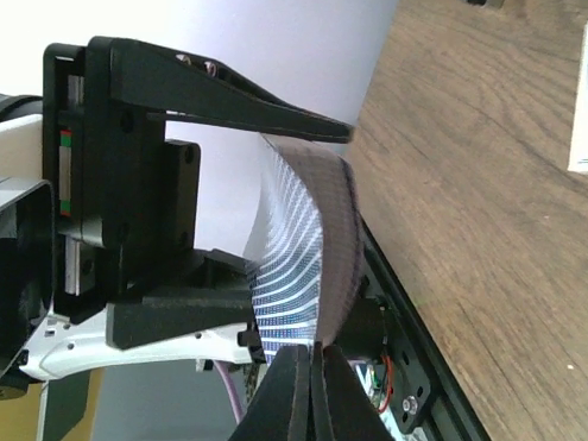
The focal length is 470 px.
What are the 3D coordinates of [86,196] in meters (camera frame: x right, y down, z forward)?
(-0.070, -0.008, 0.158)

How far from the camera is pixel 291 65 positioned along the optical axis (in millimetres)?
610

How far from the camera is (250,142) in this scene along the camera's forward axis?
26.24 inches

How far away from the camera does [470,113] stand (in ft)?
1.28

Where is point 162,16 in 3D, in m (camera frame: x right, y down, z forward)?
(-0.157, -0.244, 0.544)

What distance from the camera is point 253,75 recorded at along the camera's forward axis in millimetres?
608

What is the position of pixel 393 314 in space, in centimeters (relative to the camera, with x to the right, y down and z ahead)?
(9.8, 9.2, 45.7)

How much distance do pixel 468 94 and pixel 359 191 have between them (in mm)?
216

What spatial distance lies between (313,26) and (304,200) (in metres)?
0.53

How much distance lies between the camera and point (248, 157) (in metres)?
0.68

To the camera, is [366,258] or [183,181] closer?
[183,181]

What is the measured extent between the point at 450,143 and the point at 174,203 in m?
0.29

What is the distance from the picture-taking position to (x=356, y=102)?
660 mm

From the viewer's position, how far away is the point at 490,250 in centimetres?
35.3

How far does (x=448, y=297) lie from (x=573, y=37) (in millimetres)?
218

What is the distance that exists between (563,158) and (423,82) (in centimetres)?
20.3

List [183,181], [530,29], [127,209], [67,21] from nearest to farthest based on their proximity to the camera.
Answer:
[127,209] < [183,181] < [530,29] < [67,21]

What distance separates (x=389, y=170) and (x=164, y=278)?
37.2cm

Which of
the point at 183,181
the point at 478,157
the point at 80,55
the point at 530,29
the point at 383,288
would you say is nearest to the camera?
the point at 80,55

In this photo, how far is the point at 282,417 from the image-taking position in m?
0.06

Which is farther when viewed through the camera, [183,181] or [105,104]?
[183,181]

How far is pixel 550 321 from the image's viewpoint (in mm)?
294

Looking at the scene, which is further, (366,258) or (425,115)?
(366,258)
